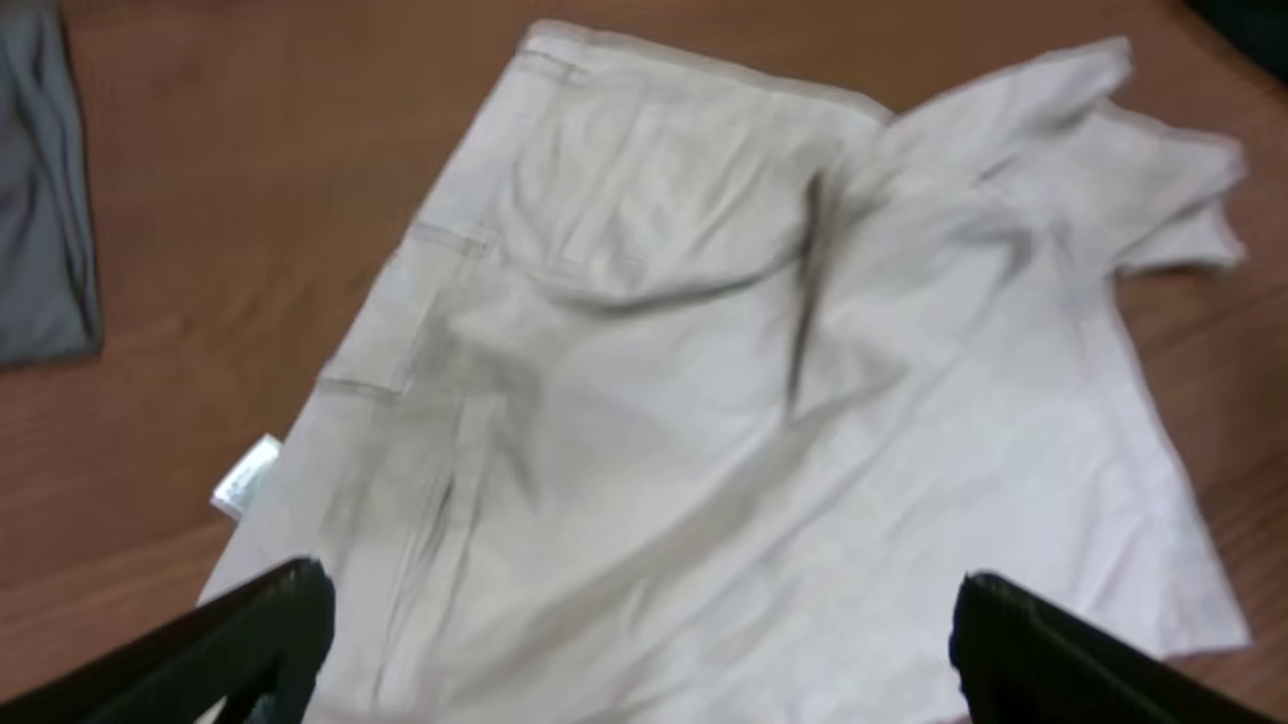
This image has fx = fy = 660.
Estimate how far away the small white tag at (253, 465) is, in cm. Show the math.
Physical size ≈ 4.0 cm
Opposite edges: (224, 509), (272, 438)
Size in the image = √((272 - 224)² + (509 - 438)²) = 86 px
Depth = focal length · physical size / size in the image = 660 · 4.0 / 86 = 30.7 cm
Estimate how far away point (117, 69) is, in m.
0.425
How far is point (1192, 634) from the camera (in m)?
0.330
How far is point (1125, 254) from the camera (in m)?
0.436
